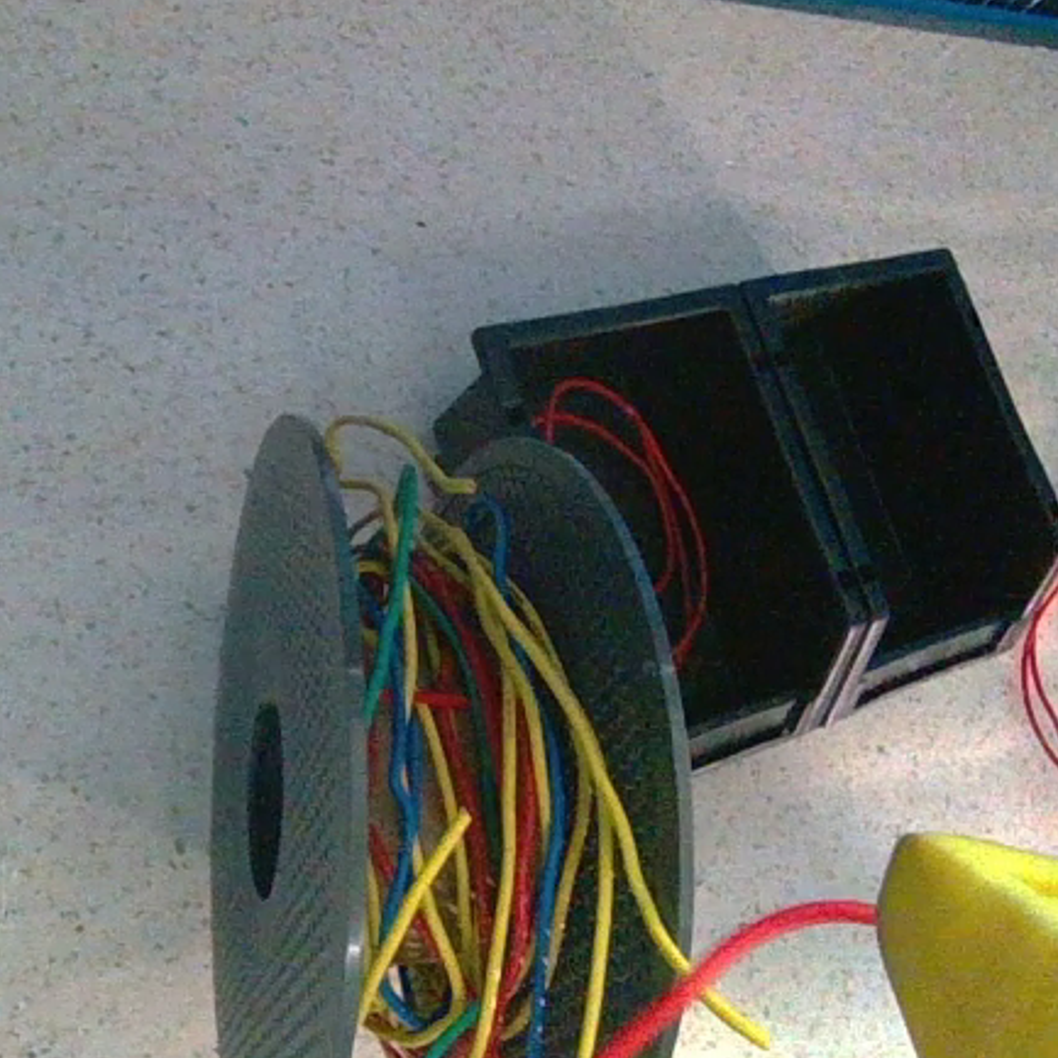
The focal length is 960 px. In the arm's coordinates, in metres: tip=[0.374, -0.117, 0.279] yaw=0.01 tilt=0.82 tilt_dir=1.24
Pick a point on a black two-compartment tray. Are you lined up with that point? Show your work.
Black two-compartment tray: at (888, 411)
Where the gripper would land if lowered straight down: (164, 834)
Error right in the picture ≈ 0.322 m
Error up in the picture ≈ 0.193 m
Picture right, in the arm's axes = (cos(yaw), sin(yaw)) = (cos(0.01), sin(0.01)) = (1.000, 0.010)
Picture up, in the arm's axes = (-sin(yaw), cos(yaw)) = (-0.010, 1.000)
Move = error right × picture right + error up × picture up = 0.322 × (1.000, 0.010) + 0.193 × (-0.010, 1.000) = (0.320, 0.196) m
Target = tip + move = (0.374, -0.117) + (0.320, 0.196) = (0.694, 0.079) m
Length of the move = √(0.320² + 0.196²) = 0.375 m
Lined up (within 0.02 m)? 0.375 ≥ 0.02, so no
